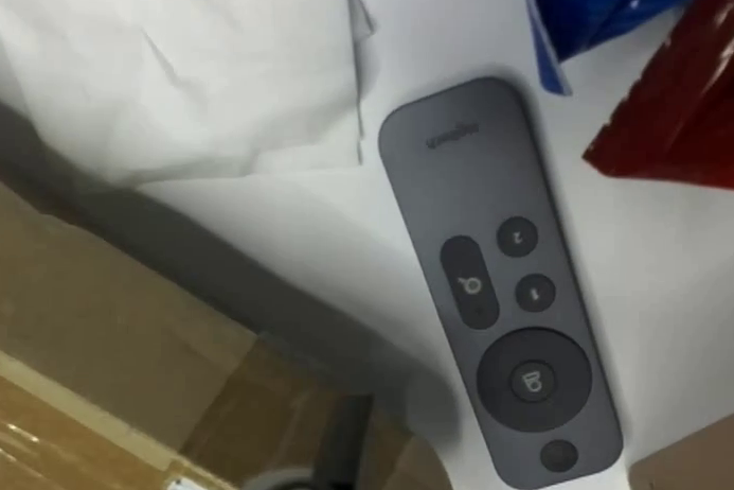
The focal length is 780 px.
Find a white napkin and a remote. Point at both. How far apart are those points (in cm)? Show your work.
White napkin: at (184, 57), depth ≈ 23.2 cm
Remote: at (496, 194), depth ≈ 24.2 cm
Gap in the image plane ≈ 10.1 cm
Depth gap = 24.2 − 23.2 = 1.0 cm
Straight-line distance = √(gap in the image plane² + depth gap²) = √(10.1² + 1.0²) = 10.1 cm
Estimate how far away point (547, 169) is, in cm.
24.3
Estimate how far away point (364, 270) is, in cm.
26.0
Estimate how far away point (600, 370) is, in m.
0.261
